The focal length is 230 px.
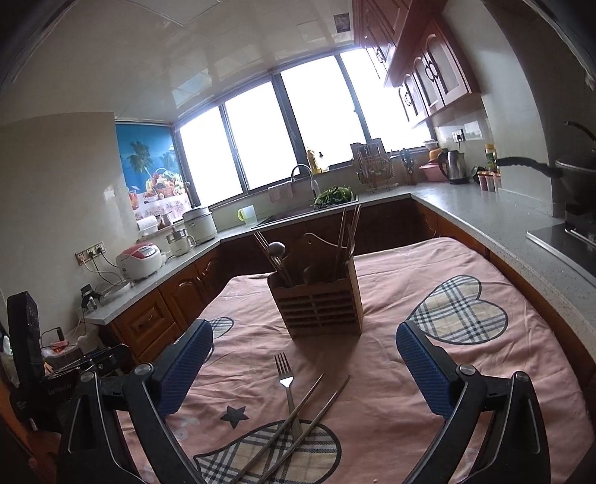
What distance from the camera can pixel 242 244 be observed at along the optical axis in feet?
5.547

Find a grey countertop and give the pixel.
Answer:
(502, 219)

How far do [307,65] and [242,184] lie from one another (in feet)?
4.811

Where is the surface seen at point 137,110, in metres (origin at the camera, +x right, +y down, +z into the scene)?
(-1.592, -1.400, 1.429)

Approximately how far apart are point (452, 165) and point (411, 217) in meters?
0.473

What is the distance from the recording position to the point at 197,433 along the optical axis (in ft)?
0.802

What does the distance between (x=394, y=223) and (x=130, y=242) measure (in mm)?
1954

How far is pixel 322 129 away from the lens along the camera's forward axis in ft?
6.425

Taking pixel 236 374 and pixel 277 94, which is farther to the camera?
pixel 277 94

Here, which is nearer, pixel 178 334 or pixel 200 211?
pixel 178 334

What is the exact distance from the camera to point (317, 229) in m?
1.525

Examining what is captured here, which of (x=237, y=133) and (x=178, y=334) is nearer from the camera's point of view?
(x=178, y=334)

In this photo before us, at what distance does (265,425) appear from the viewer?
25.2 centimetres

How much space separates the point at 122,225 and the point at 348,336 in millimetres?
1840

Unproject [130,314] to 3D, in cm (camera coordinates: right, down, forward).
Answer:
(-86.1, 29.7, 88.4)

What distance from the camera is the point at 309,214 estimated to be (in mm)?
1516

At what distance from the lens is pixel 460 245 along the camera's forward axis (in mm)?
545

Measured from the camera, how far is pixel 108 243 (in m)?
1.232
